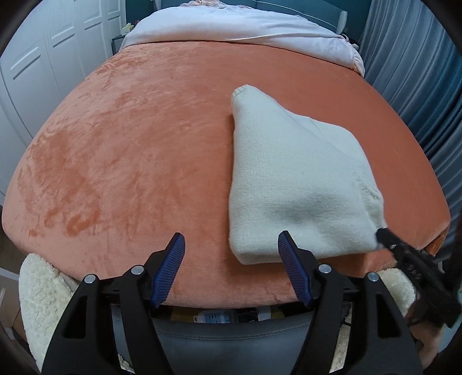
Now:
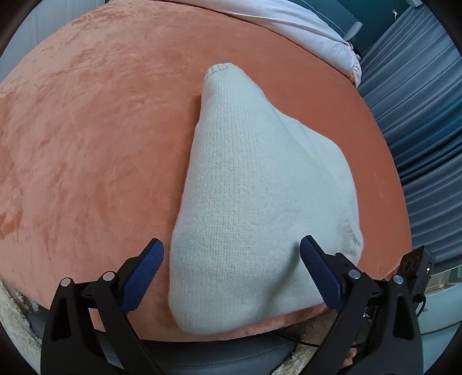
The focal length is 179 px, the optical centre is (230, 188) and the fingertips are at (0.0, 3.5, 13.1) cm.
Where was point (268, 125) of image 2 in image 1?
[285, 125]
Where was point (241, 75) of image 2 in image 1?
[257, 92]
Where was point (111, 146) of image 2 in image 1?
[175, 156]
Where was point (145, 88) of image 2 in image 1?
[188, 116]
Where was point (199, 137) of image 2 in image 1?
[237, 142]
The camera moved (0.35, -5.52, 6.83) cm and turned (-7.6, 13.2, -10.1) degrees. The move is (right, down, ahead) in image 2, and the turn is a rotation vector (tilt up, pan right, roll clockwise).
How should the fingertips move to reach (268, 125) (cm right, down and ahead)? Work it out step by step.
Same point in image 1: (285, 125)
Lens distortion: too large to triangulate
Depth by eye ≈ 16.3 cm
Right of the camera ≈ 3.8 cm
Down from the camera ≈ -6.1 cm
From the fingertips = (right, down, depth) − fingertips = (3.8, -6.1, 16.3) − (0.0, 3.5, 13.1) = (3.8, -9.6, 3.2) cm
Would closing now pinch that exact spot? no
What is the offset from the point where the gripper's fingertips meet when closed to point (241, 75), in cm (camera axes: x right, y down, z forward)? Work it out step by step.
Same point in image 1: (257, 92)
Lens distortion: too large to triangulate
Depth by eye ≈ 19.3 cm
Right of the camera ≈ 1.4 cm
Down from the camera ≈ -14.2 cm
From the fingertips = (right, down, depth) − fingertips = (1.4, -14.2, 19.3) − (0.0, 3.5, 13.1) = (1.4, -17.7, 6.2) cm
Would closing now pinch that exact spot? no
